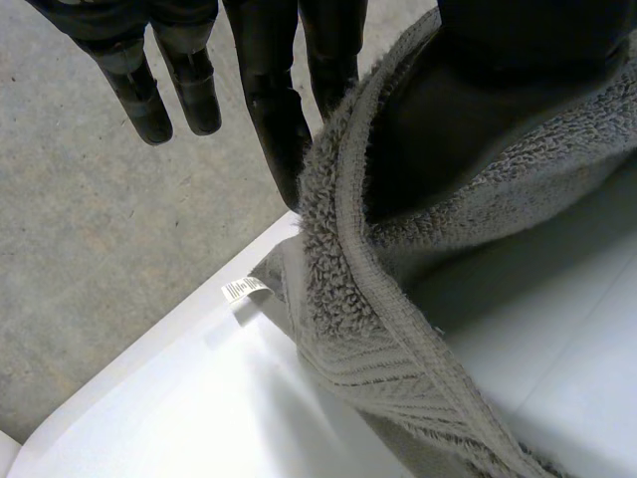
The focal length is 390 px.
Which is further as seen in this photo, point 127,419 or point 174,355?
point 174,355

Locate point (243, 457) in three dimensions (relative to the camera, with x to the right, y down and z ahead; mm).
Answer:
(-47, 132, 239)

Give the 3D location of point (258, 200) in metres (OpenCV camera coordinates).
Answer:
(-0.103, -0.070, 0.660)

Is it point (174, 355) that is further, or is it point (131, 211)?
point (131, 211)

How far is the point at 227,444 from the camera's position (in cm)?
25.9

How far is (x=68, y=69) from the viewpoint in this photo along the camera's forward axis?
531mm

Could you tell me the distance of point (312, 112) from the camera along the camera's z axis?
0.688 m

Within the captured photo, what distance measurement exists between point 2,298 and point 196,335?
11.68 inches

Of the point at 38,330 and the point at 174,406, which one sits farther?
the point at 38,330

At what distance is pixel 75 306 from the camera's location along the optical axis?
56.1 centimetres

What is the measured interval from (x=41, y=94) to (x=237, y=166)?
27.8cm

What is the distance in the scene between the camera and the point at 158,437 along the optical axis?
12.60 inches

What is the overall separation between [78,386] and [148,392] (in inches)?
9.75

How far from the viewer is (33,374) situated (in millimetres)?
547

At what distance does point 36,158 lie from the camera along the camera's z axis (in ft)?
1.724

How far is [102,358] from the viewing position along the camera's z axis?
1.906ft

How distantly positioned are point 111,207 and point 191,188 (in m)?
0.117
